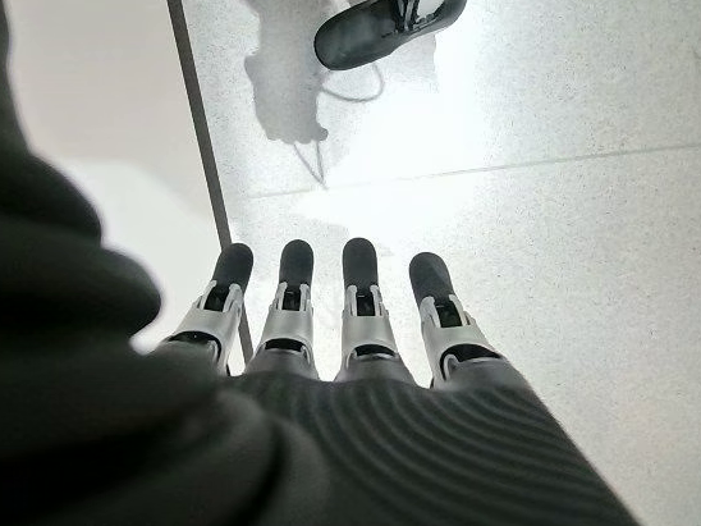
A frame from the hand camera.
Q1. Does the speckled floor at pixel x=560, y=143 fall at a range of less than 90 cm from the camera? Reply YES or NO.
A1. YES.

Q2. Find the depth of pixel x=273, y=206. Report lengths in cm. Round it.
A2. About 56 cm.

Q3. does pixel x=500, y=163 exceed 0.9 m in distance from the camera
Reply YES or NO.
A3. NO.

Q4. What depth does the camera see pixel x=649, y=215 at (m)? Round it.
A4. About 0.58 m.

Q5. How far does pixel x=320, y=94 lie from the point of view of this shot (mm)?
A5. About 517 mm.

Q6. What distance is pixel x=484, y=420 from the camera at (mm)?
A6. About 68 mm.

